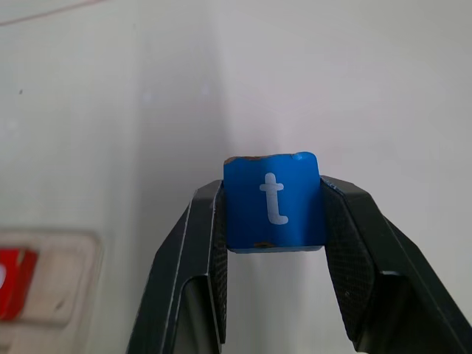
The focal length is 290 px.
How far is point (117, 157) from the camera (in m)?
0.16
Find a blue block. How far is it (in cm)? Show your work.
Pixel: (274, 202)
Endpoints: (271, 155), (277, 250)
Size in pixels = sqrt((277 - 271)^2 + (250 - 155)^2) = 95 px
Real size ≈ 3.1 cm
Distance = focal length * real size / size in pixels = 290 * 3.1 / 95 = 9.5 cm
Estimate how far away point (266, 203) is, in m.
0.09
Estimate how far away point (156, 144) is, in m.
0.16
